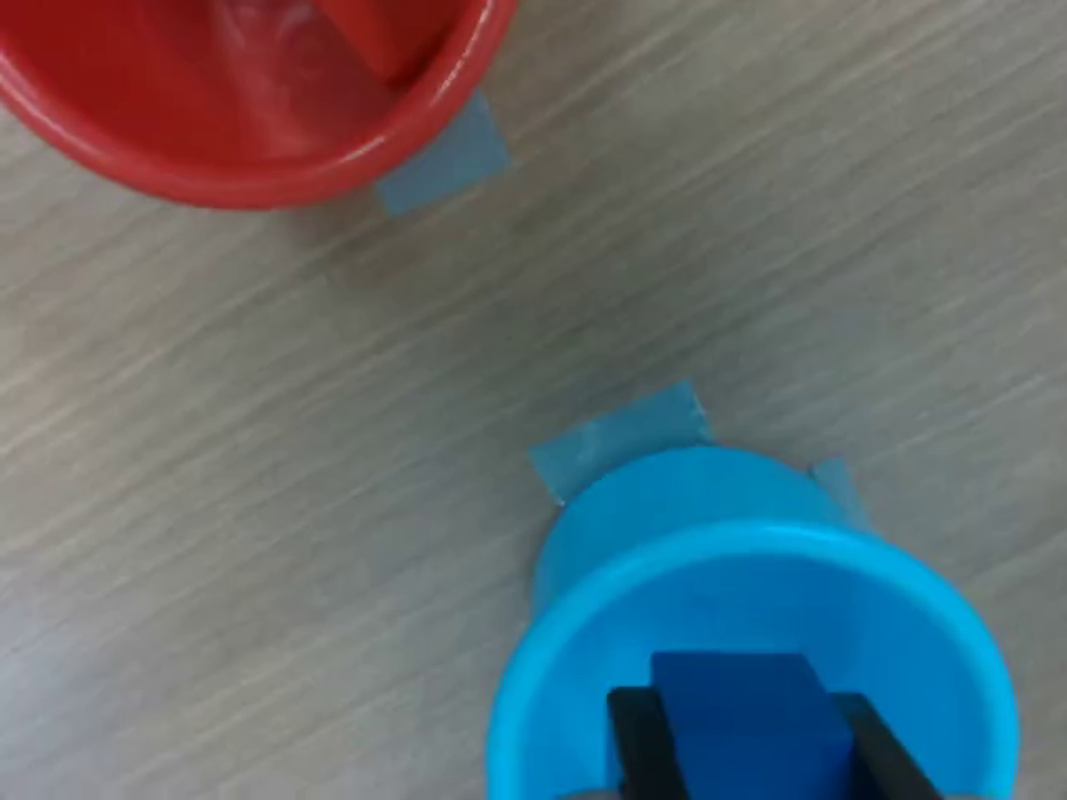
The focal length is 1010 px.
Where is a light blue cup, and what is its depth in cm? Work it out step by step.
Pixel: (697, 549)
Endpoints: (532, 623), (980, 622)
Apparent span = sqrt((980 - 532)^2 + (623 - 622)^2) = 448 px
Real span ≈ 8.0 cm
Distance = focal length * real span / apparent span = 1010 * 8.0 / 448 = 18.0 cm
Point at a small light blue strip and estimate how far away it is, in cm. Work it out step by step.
Pixel: (469, 154)
Endpoints: (377, 183), (496, 129)
Apparent span = sqrt((496 - 377)^2 + (183 - 129)^2) = 131 px
Real span ≈ 3.0 cm
Distance = focal length * real span / apparent span = 1010 * 3.0 / 131 = 23.1 cm
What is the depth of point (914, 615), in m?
0.208
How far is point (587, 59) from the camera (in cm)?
22.9
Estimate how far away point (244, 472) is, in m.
0.257
